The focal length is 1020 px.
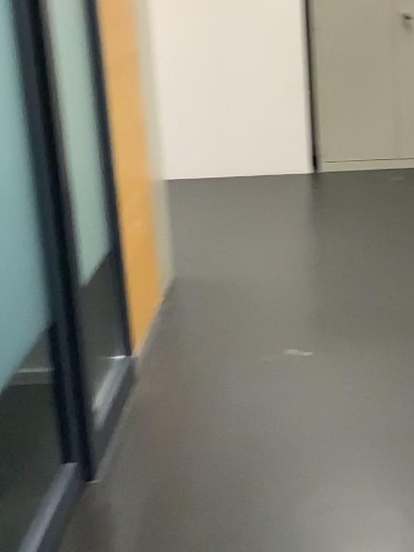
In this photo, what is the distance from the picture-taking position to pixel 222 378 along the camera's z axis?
3545 millimetres

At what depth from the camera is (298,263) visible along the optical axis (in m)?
4.54

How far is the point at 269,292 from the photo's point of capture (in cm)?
425

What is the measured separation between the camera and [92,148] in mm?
2938

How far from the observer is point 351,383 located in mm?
3430

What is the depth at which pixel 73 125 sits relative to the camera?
2.85 m

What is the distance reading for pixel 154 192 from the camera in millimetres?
3923

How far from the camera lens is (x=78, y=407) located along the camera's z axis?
9.37 ft

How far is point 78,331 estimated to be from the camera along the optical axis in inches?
112
